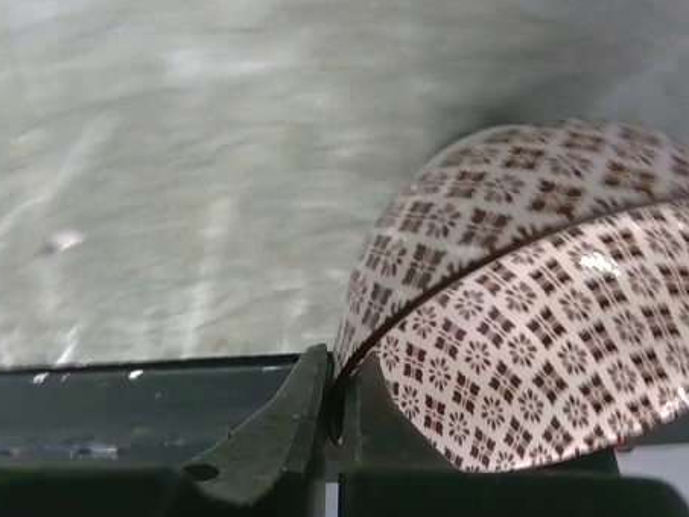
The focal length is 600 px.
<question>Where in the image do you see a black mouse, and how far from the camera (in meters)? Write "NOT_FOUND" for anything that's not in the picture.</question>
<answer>NOT_FOUND</answer>
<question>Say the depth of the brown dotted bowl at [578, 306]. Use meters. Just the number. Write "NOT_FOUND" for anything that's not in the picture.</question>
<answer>0.180</answer>
